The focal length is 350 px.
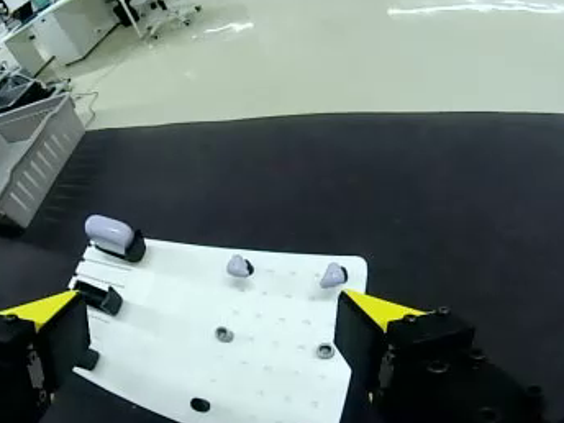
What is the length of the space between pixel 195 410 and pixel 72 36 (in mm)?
4090

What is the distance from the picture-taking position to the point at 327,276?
0.844 feet

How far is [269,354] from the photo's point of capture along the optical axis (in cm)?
24.5

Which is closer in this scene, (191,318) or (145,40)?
(191,318)

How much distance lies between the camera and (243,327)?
263mm

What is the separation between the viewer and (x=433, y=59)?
159.7 centimetres

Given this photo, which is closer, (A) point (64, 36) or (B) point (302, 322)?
(B) point (302, 322)

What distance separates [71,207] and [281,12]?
8.396 ft

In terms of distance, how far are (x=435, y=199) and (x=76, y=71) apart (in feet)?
12.703

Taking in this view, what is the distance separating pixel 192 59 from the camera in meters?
2.314

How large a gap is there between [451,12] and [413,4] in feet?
0.982

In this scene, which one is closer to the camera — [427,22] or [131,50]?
[427,22]

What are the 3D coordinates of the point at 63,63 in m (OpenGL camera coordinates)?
(-2.570, 1.756, -3.260)

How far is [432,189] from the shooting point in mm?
294

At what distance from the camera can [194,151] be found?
410 mm

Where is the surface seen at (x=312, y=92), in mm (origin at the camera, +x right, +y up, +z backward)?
(168, 605, -1713)

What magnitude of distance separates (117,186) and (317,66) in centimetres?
168.5

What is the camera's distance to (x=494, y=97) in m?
1.332

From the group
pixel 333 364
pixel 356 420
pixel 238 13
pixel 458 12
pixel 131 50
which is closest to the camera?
pixel 356 420

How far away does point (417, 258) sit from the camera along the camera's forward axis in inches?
10.36

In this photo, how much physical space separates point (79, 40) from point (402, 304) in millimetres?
4154

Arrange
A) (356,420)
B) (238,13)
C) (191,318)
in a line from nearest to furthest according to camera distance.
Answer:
(356,420)
(191,318)
(238,13)

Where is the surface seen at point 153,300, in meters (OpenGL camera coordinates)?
(-0.114, -0.084, -0.295)
